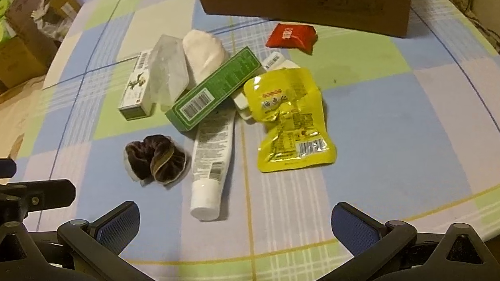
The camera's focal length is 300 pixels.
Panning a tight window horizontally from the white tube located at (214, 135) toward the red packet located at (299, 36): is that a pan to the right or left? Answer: Right.
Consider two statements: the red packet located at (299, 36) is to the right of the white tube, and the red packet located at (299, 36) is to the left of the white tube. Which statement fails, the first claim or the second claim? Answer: The second claim.
